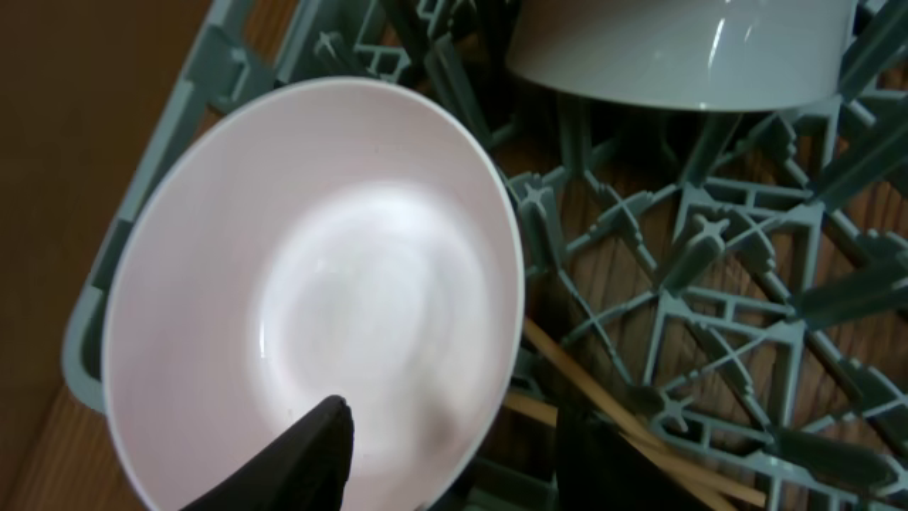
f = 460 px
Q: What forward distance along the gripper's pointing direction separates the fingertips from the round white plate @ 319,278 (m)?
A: Close to 0.074 m.
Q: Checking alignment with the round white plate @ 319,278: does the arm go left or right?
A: Confirmed: left.
